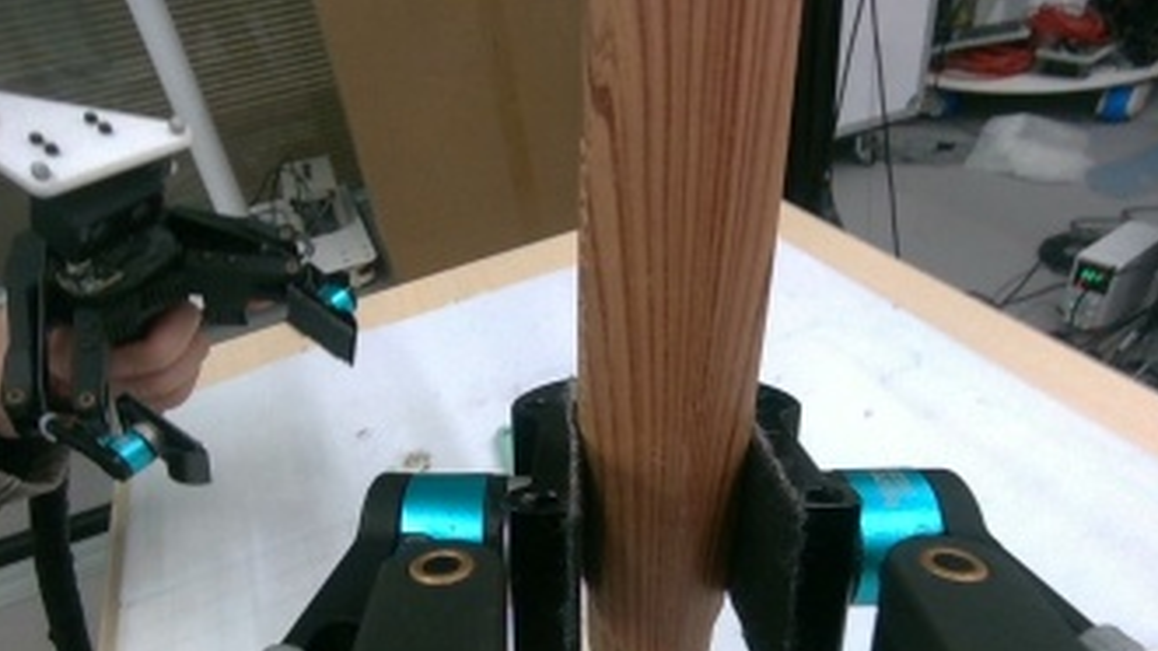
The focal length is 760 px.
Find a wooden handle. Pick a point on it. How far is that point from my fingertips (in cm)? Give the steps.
Where the fingertips would meet: at (631, 459), depth ≈ 11.2 cm
Wooden handle: at (690, 57), depth ≈ 6.5 cm
Ahead = object depth − fingertip depth = 6.5 − 11.2 = -4.7 cm
Right of the fingertips ≈ 0.1 cm
Down from the fingertips ≈ -3.7 cm
Straight-line distance = √(ahead² + right² + down²) = √((-4.7)² + 0.1² + (-3.7)²) = 6.0 cm
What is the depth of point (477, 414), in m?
0.48
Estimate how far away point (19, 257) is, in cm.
30.3
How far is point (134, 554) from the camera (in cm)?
42.5
